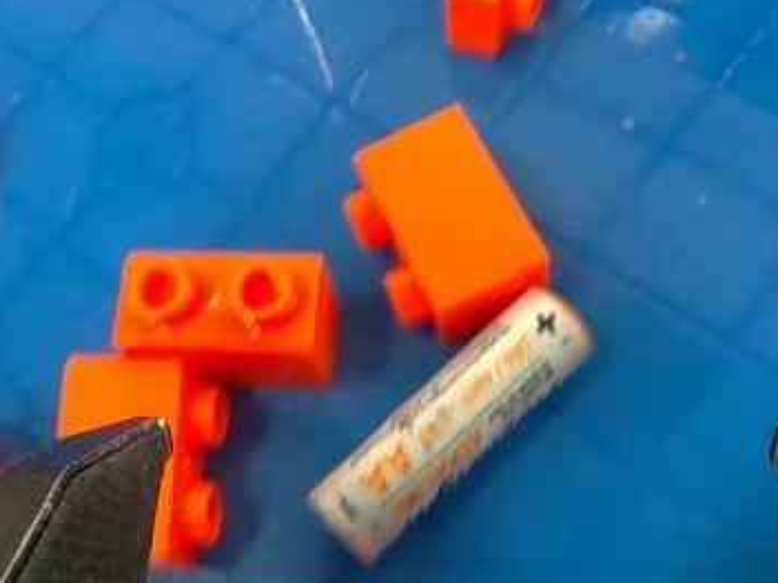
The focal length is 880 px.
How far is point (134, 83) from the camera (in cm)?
17.1
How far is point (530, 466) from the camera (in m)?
0.136
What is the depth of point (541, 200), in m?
0.153
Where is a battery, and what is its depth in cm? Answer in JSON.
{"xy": [535, 342], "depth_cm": 13.2}
